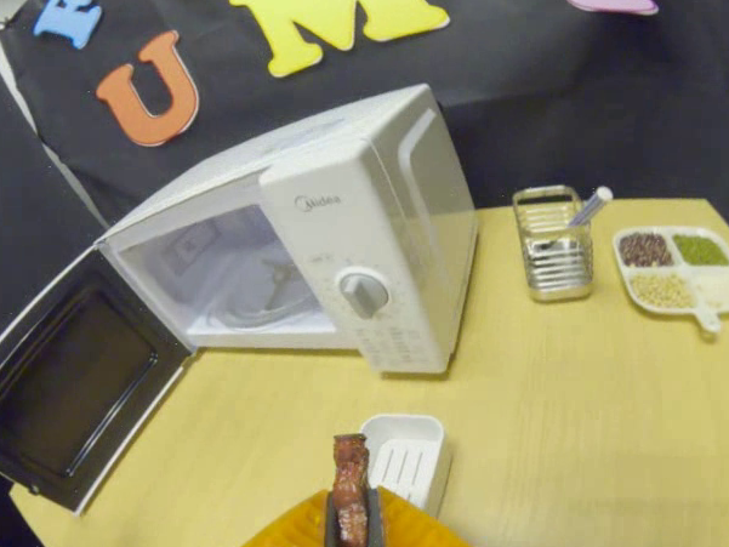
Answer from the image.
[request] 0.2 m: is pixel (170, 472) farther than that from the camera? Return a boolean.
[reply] true
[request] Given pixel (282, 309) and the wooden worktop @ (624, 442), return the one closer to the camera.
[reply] The wooden worktop @ (624, 442).
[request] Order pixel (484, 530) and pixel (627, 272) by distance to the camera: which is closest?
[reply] The closer one is pixel (484, 530).
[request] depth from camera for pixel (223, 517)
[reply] Somewhere near 0.286 m.
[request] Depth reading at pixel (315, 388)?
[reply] About 0.408 m.
